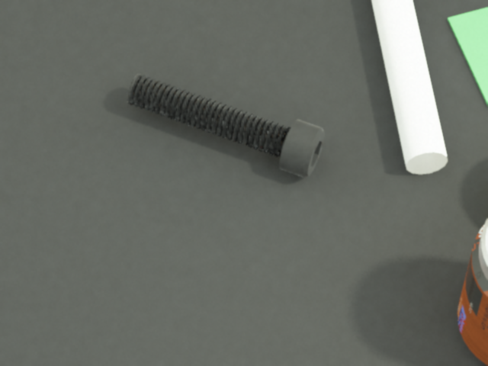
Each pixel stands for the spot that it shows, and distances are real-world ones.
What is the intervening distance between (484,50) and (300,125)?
0.139 m

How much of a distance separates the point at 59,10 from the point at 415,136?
243 mm

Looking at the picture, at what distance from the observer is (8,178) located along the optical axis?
3.267ft

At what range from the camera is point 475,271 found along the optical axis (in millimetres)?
880

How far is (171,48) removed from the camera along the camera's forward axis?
3.422 ft

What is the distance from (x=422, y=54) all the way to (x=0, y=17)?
10.39 inches

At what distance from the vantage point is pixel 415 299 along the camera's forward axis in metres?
0.956

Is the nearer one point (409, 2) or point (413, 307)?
point (413, 307)

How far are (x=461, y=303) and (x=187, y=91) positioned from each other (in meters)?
0.221

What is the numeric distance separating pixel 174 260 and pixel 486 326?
186 mm

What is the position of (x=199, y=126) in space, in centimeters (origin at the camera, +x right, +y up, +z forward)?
(-2.6, 3.4, 99.9)

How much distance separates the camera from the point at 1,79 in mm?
1031

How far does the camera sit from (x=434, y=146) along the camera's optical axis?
978 mm

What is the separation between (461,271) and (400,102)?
0.109 meters

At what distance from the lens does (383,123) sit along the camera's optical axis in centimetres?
101.5

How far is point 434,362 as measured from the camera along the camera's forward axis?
936mm

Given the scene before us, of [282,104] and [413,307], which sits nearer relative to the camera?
[413,307]

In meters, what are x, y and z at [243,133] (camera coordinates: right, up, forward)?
(0.000, 0.029, 0.986)

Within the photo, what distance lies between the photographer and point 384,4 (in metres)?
1.031

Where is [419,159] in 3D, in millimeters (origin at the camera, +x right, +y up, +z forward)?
(102, 14, 981)
